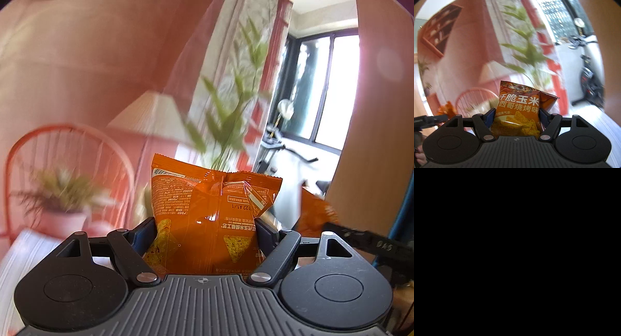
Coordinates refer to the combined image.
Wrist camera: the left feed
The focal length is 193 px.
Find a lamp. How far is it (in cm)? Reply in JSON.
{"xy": [151, 116], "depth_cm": 49.2}
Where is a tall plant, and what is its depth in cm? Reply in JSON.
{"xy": [227, 121], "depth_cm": 65.1}
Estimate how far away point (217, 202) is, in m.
0.133
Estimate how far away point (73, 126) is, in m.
0.381
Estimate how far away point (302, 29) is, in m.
1.412
